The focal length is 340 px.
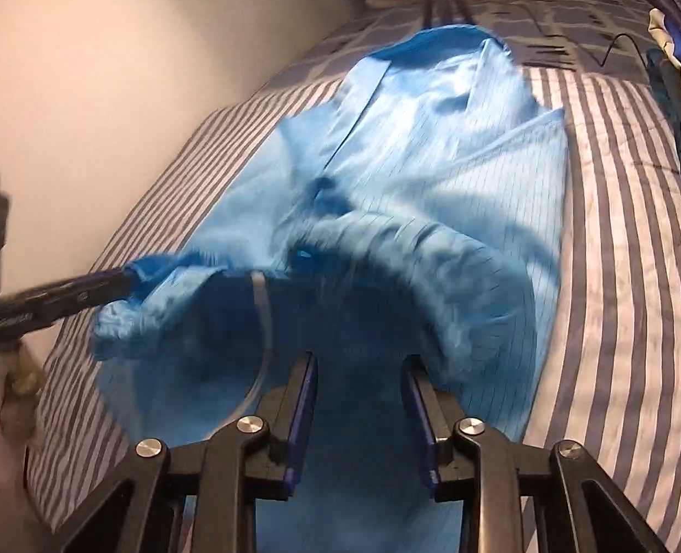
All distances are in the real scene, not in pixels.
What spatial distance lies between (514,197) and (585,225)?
0.199ft

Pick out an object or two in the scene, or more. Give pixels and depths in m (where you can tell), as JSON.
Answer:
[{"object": "pale cuff band", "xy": [258, 297]}, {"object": "white wall", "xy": [102, 55], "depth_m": 0.362}]

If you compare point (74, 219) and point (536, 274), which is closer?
point (536, 274)

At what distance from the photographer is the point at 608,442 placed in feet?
0.390

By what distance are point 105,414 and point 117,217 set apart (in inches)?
14.53

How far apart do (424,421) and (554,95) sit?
1.266 feet

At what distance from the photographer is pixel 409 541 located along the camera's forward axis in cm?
12.0

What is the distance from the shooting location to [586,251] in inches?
7.30

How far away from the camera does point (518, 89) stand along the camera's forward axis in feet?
0.859

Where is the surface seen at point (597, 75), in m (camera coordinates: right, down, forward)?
(0.333, -0.262, 0.287)

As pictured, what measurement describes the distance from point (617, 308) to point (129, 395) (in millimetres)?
361

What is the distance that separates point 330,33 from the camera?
2.595 feet

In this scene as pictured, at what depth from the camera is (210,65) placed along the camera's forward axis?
1.790ft

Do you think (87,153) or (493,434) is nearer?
(493,434)

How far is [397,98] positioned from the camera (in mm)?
339

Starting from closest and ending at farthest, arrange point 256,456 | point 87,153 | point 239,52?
point 256,456
point 87,153
point 239,52

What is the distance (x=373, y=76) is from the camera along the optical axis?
37.2 cm

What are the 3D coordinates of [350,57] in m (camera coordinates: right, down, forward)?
(0.016, -0.428, 0.567)
